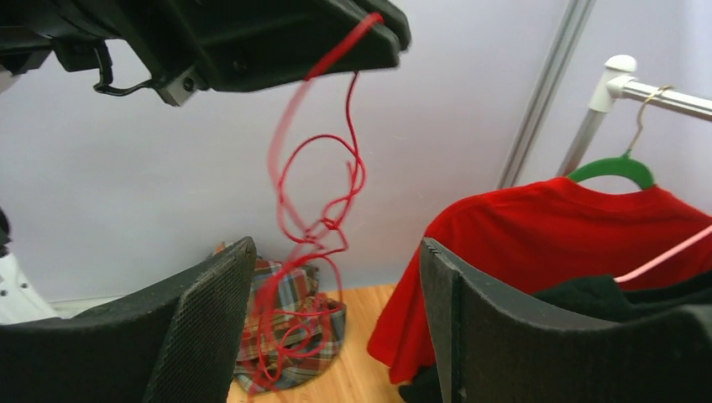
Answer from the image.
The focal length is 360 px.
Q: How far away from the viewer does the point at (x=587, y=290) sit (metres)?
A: 0.327 m
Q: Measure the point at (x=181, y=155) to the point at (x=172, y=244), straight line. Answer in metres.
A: 0.184 m
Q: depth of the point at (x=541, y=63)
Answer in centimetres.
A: 72.3 cm
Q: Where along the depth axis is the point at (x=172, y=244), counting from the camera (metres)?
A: 0.679 m
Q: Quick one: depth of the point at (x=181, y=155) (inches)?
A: 23.7 in
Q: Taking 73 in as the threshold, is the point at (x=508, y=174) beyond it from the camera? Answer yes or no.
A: no
